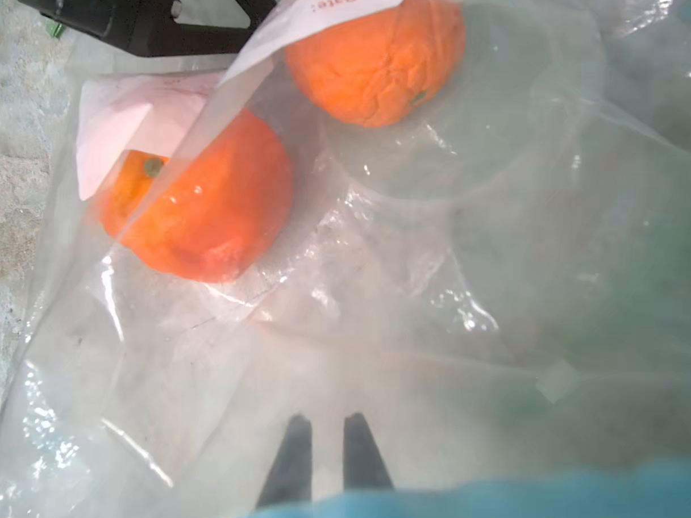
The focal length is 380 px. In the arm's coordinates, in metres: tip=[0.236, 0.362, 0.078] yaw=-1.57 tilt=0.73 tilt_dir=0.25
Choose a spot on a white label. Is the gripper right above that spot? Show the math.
White label: at (140, 128)
Spot straight below the gripper: (356, 388)
Offset right in the picture ≈ -0.066 m
Offset up in the picture ≈ 0.086 m
Picture right, in the arm's axes = (cos(yaw), sin(yaw)) = (cos(-1.57), sin(-1.57)) = (0.001, -1.000)
Picture up, in the arm's axes = (-sin(yaw), cos(yaw)) = (1.000, 0.001)
Move = offset right × picture right + offset up × picture up = -0.066 × (0.001, -1.000) + 0.086 × (1.000, 0.001) = (0.086, 0.066) m
Goal = tip + move = (0.236, 0.362) + (0.086, 0.066) = (0.322, 0.428) m
Length of the move = √(0.086² + 0.066²) = 0.108 m
Lined up (within 0.02 m)? 0.108 ≥ 0.02, so no
